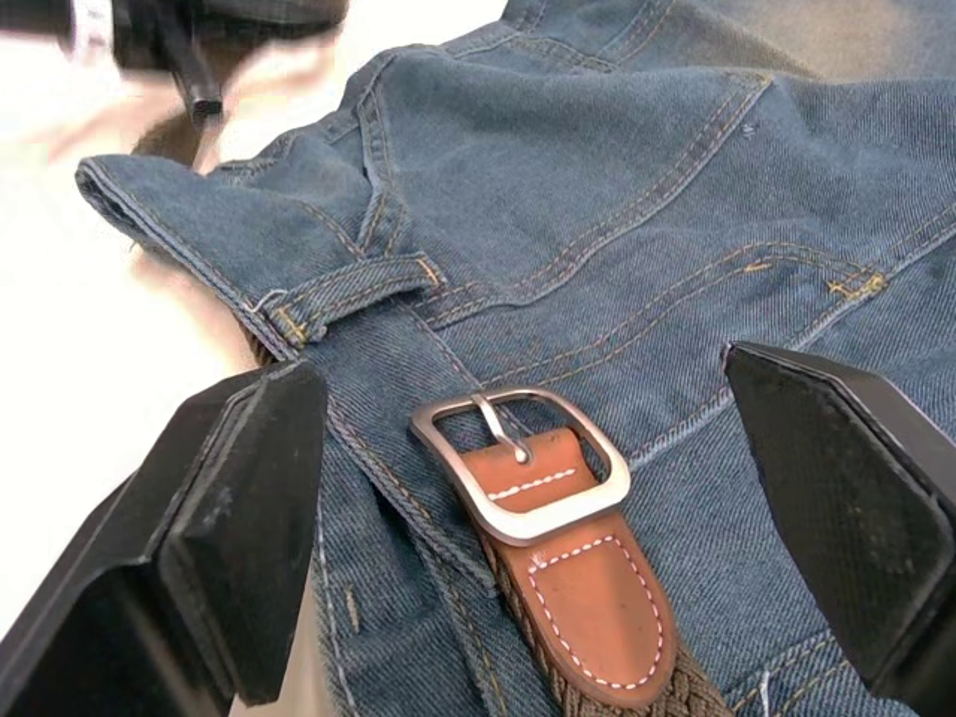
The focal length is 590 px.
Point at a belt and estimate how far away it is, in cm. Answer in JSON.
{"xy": [589, 604], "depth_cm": 11.9}
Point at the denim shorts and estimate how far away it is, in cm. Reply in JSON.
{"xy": [583, 194], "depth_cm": 22.6}
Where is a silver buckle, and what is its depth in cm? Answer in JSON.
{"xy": [516, 529], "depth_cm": 12.4}
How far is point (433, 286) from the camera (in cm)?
19.4
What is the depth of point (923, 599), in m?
0.060
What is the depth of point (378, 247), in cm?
19.5
